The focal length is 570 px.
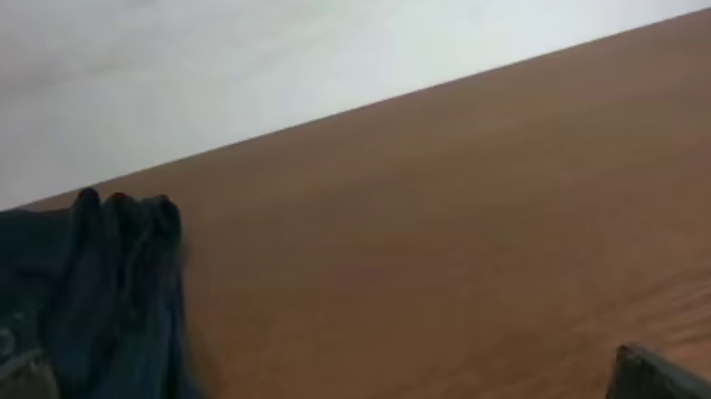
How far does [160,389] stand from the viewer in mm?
301

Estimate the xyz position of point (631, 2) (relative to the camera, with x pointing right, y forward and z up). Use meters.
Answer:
(0.319, 0.657, 0.229)

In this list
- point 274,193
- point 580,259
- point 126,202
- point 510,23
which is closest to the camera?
point 580,259

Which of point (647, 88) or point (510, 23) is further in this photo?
point (510, 23)

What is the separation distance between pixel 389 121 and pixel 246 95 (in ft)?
0.51

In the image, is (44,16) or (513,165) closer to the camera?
(513,165)

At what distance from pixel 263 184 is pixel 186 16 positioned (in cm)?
18.8

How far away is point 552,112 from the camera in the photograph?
53.7 cm

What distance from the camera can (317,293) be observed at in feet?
1.26

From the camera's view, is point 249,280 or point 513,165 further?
point 513,165

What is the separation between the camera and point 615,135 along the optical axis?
0.48 m

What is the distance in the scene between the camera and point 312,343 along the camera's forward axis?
1.133 feet

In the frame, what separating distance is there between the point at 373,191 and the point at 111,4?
310 millimetres

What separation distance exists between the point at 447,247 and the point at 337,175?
0.499ft

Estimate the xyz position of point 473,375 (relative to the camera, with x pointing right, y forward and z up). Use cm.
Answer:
(6.2, 30.4, -9.2)

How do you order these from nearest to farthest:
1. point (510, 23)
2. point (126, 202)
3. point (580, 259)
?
point (580, 259) < point (126, 202) < point (510, 23)

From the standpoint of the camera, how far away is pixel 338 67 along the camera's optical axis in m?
0.61

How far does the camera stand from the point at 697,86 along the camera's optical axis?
0.53 meters

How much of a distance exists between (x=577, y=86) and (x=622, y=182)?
18.4cm

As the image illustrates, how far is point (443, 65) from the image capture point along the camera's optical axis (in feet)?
2.10

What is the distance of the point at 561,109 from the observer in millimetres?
537

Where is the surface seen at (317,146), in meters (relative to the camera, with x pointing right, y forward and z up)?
(-0.038, 0.572, 0.054)

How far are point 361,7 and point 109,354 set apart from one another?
1.365 feet
